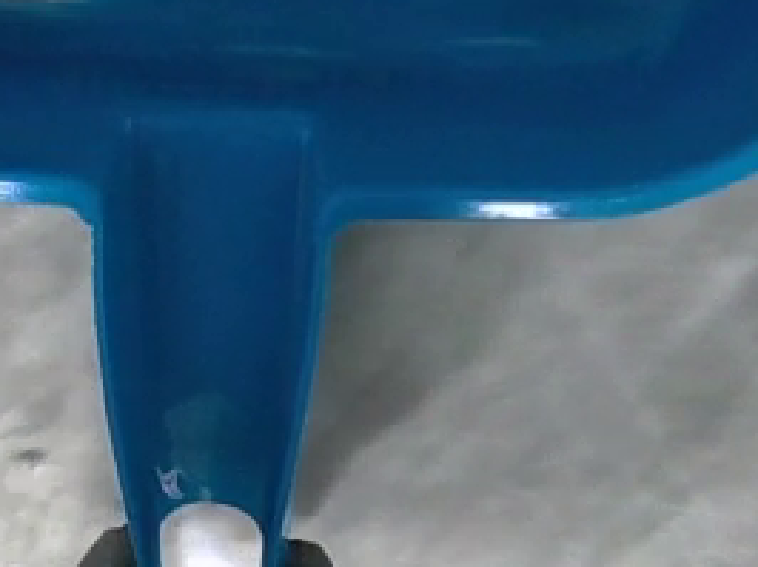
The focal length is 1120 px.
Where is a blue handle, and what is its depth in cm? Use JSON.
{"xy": [212, 237], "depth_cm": 10.1}
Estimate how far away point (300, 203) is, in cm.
9.8
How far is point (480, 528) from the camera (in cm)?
15.9
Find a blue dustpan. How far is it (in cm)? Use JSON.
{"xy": [226, 95], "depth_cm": 10.1}
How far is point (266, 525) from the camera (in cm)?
11.7
